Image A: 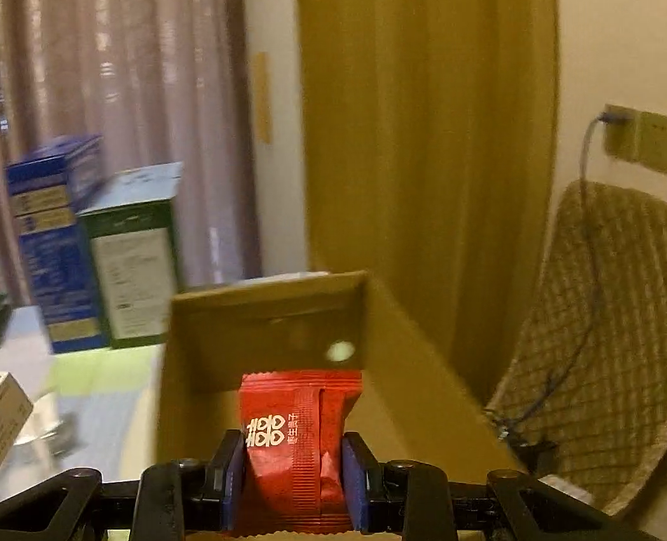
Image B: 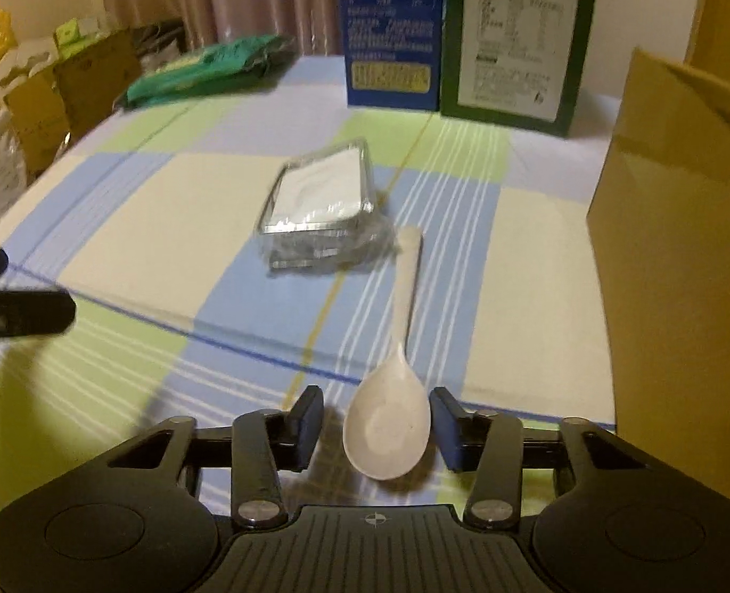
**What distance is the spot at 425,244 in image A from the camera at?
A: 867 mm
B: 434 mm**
A

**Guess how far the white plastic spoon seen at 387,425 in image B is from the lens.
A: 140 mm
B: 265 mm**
A

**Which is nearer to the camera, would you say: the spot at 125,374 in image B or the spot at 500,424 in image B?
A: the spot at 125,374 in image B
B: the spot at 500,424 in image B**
B

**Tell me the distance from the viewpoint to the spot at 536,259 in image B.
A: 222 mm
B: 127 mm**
A

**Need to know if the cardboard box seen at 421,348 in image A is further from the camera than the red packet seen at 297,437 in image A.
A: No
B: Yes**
B

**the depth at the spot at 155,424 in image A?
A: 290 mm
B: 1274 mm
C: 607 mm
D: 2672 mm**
A

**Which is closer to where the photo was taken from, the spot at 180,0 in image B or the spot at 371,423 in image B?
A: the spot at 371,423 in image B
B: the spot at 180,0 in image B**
A

